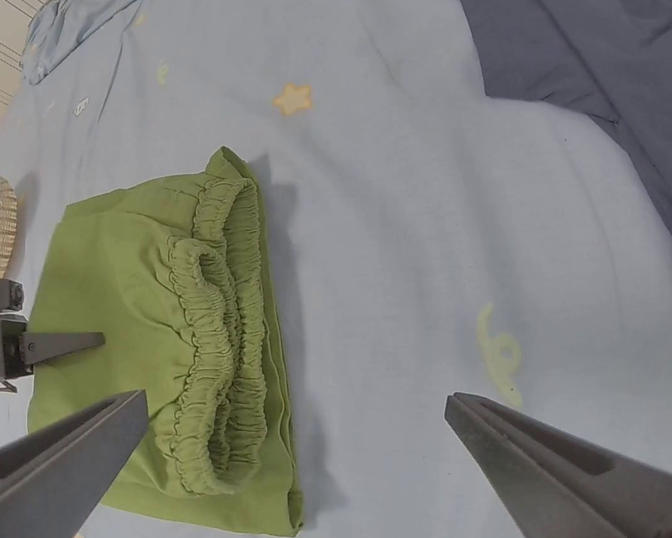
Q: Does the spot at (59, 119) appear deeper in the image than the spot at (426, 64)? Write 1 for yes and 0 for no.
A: 1
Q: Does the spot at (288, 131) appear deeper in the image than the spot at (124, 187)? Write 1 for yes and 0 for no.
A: 0
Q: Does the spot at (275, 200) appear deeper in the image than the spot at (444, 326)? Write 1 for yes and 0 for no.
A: 1
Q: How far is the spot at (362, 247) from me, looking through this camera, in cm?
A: 20.2 centimeters
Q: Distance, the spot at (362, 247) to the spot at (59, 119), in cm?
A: 65.3 centimeters
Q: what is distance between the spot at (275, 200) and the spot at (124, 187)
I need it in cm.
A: 20.7 centimeters
